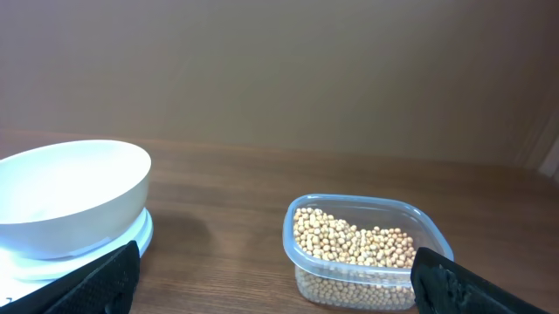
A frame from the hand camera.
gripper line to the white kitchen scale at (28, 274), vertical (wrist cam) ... Down 13.7 cm.
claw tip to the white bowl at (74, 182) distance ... 37.3 cm.
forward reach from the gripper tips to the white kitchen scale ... 11.8 cm.
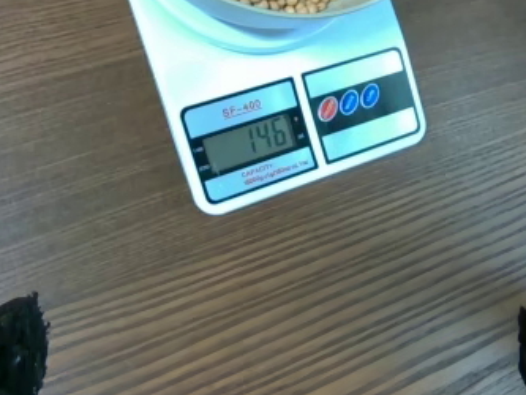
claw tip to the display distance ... 20.1 cm.
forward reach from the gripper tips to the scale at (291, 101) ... 20.8 cm.
